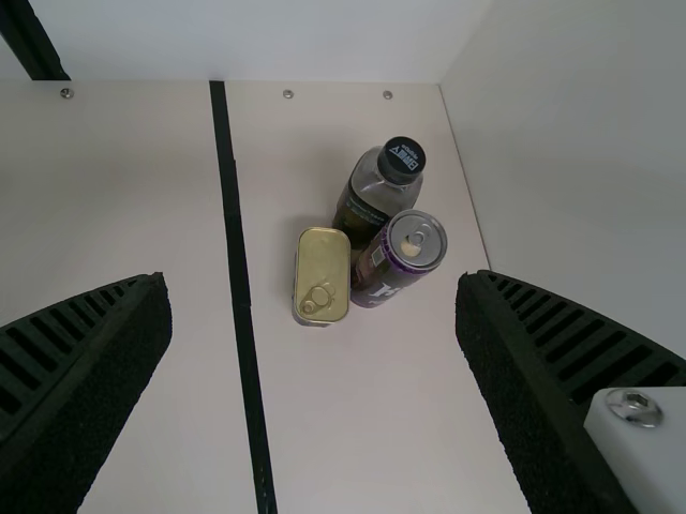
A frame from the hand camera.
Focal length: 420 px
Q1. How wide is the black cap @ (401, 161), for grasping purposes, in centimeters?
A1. 3.8 cm, roughly.

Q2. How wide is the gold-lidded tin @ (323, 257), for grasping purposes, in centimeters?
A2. 5.5 cm, roughly.

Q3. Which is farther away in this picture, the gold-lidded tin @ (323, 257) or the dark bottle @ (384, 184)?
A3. The gold-lidded tin is more distant.

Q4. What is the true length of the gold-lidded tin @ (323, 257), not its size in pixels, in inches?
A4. 4.0 in.

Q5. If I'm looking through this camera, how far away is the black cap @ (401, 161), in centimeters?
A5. Maybe 35.9 cm.

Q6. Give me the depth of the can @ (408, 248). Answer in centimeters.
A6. Roughly 35.3 cm.

